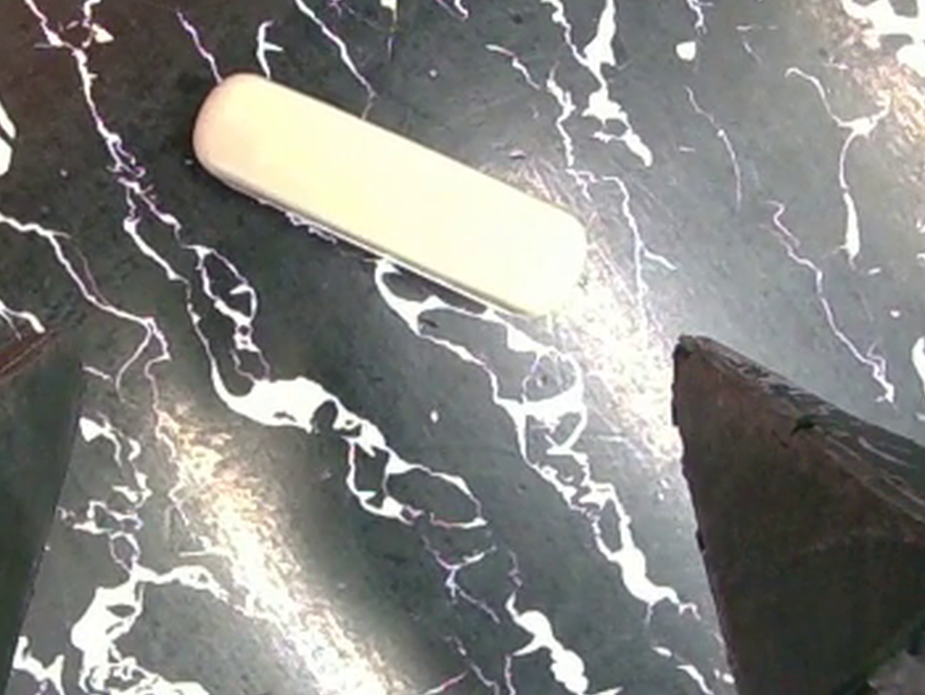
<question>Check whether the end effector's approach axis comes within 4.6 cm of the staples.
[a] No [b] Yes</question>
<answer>a</answer>
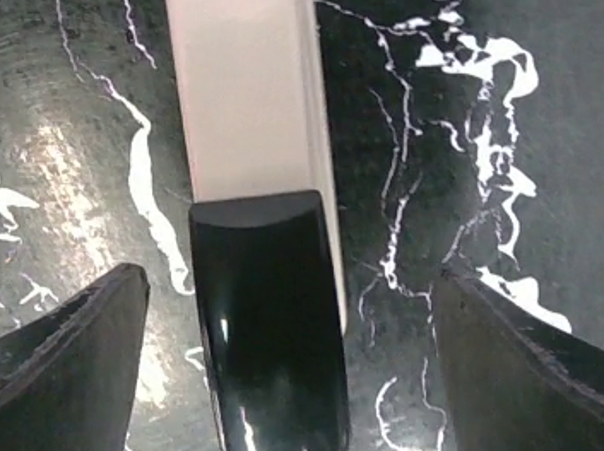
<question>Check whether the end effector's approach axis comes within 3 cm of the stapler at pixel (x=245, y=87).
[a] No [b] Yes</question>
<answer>a</answer>
